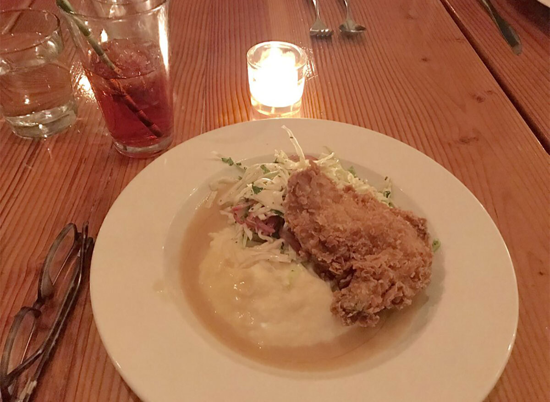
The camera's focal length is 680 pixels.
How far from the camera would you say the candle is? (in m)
It's 0.589 m away.

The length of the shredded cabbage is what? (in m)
Around 0.140 m, longest side.

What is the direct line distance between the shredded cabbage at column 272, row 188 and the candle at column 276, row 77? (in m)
I get 0.115 m.

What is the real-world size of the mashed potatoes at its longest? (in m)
Estimated 0.107 m.

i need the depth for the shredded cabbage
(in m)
Roughly 0.528 m.

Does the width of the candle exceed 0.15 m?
no

